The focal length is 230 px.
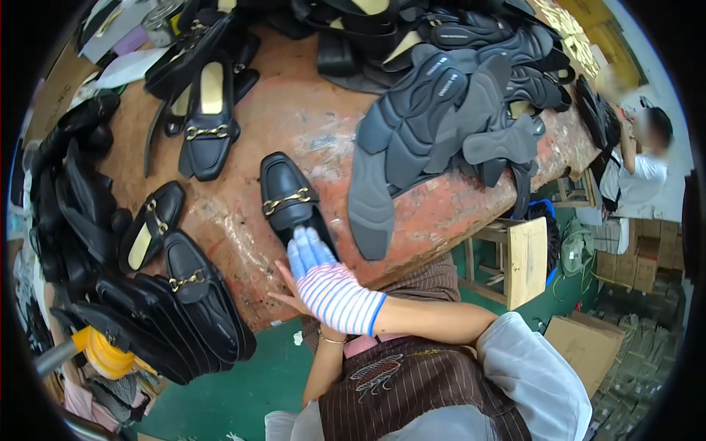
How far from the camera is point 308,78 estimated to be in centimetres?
35.2

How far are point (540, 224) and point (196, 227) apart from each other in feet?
3.52

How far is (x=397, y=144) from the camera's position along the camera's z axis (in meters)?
0.35

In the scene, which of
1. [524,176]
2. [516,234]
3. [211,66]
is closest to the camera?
[211,66]

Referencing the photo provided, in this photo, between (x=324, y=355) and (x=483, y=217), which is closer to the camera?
(x=324, y=355)

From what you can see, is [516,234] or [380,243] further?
[516,234]

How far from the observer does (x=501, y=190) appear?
41.4cm

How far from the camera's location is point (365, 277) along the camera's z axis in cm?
39.3

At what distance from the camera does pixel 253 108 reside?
34.5 centimetres

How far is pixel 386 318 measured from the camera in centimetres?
25.4

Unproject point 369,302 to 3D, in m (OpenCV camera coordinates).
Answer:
(0.019, 0.091, 0.263)

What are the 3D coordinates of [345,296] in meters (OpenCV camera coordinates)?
(-0.010, 0.084, 0.269)

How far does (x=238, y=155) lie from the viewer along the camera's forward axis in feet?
1.15

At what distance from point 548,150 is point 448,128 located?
383mm

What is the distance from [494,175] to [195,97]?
57.7 cm

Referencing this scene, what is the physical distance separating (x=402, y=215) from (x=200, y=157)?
359mm

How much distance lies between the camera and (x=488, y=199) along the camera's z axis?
0.41m

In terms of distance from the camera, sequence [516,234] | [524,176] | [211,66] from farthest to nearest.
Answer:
1. [516,234]
2. [524,176]
3. [211,66]

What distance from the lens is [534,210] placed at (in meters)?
0.97

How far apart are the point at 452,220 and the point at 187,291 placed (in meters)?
0.48

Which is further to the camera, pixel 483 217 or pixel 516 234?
pixel 516 234

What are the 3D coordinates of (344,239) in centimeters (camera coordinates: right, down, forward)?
(-1.5, 2.0, 38.3)

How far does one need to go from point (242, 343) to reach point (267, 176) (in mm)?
280
